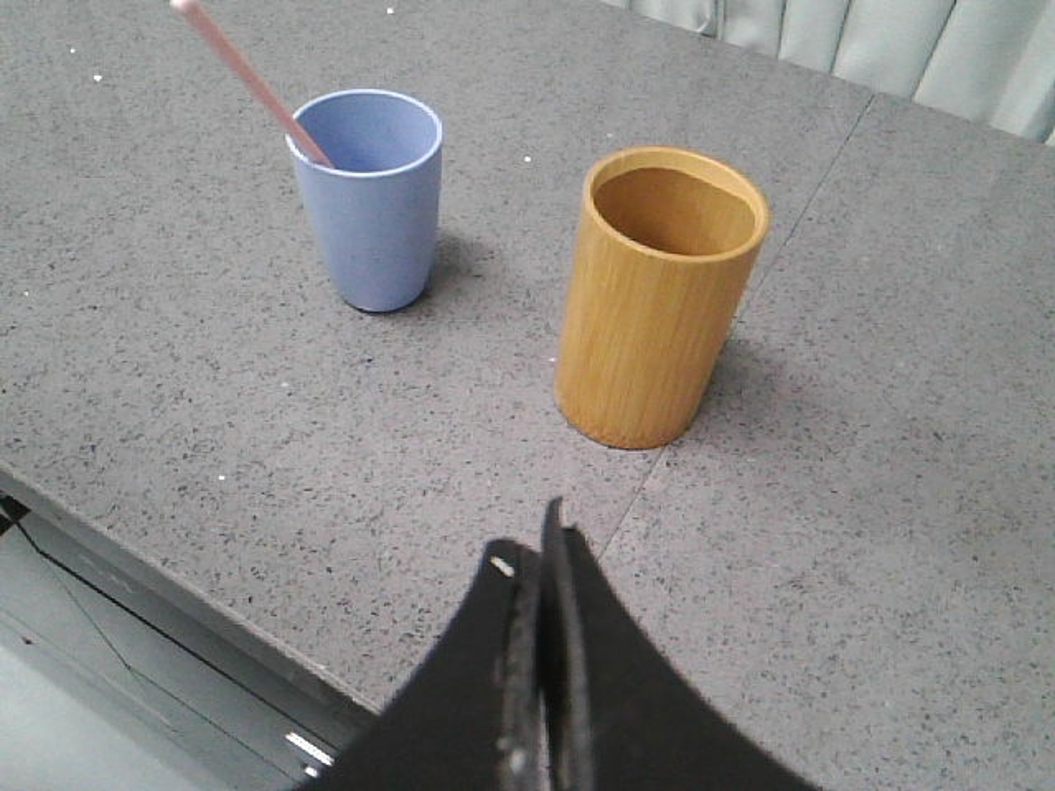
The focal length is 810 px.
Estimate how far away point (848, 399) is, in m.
0.46
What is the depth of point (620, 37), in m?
0.73
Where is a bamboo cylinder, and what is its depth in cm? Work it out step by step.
Location: (671, 223)
Edge pixels: (588, 435), (695, 154)
Span in pixels = √((695 − 588)² + (435 − 154)²) = 301 px
True span ≈ 14.8 cm
Depth = focal length × true span ÷ span in pixels = 810 × 14.8 ÷ 301 = 39.8 cm
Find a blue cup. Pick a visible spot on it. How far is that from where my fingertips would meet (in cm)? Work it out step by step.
Where the fingertips would meet: pixel (543, 599), depth ≈ 11.7 cm
Blue cup: pixel (371, 205), depth ≈ 40.3 cm
Ahead = object depth − fingertip depth = 40.3 − 11.7 = 28.6 cm
Right of the fingertips ≈ -7.8 cm
Down from the fingertips ≈ -11.7 cm
Total distance = √(ahead² + right² + down²) = √(28.6² + (-7.8)² + (-11.7)²) = 31.9 cm
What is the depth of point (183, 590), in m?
0.36
